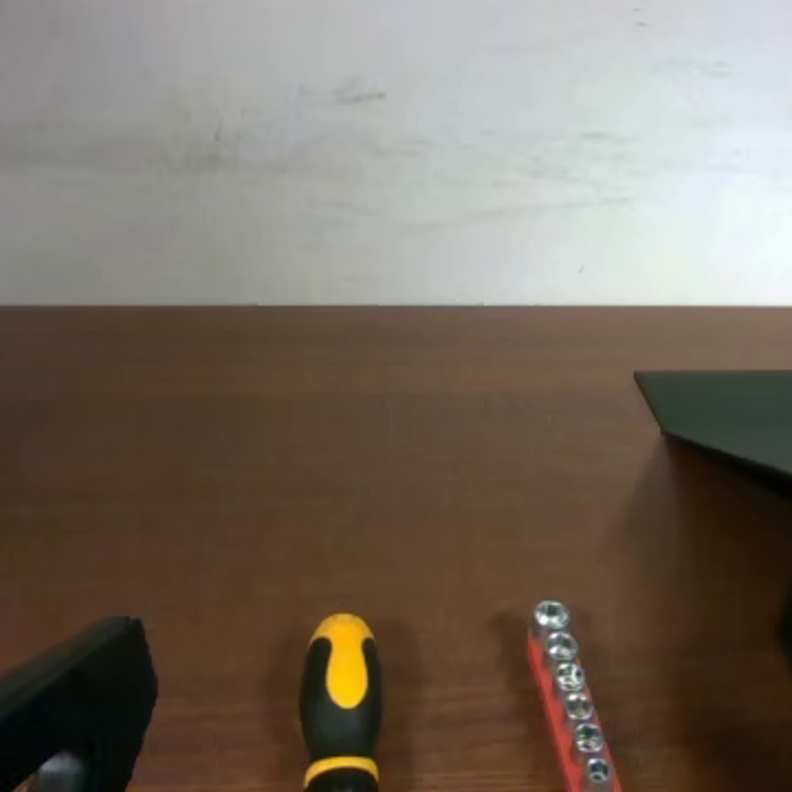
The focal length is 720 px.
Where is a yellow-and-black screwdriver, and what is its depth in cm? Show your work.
Position in the image: (339, 707)
Edge pixels: (300, 702), (381, 702)
Apparent size = 381 - 300 = 81 px
True size ≈ 2.9 cm
Distance = focal length · true size / apparent size = 720 · 2.9 / 81 = 25.8 cm
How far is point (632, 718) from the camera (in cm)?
28.7
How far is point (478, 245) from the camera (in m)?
0.614
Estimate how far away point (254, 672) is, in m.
0.299
